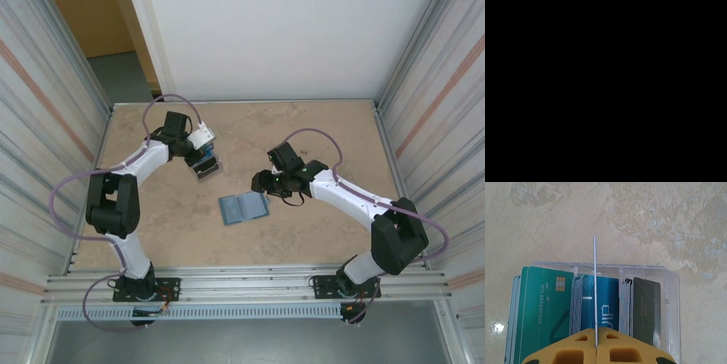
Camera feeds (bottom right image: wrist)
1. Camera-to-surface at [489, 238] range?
22.2 centimeters.
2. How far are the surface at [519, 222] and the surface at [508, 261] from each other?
4.9 centimeters.
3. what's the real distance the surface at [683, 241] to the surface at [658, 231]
2.5 centimeters.
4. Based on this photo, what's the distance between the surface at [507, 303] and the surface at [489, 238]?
8.6 centimeters.
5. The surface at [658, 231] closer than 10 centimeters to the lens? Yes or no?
No.
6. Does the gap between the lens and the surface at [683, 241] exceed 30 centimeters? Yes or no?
No.
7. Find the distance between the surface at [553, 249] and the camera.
20.6 centimeters.
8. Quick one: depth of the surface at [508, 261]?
21.3 centimeters.
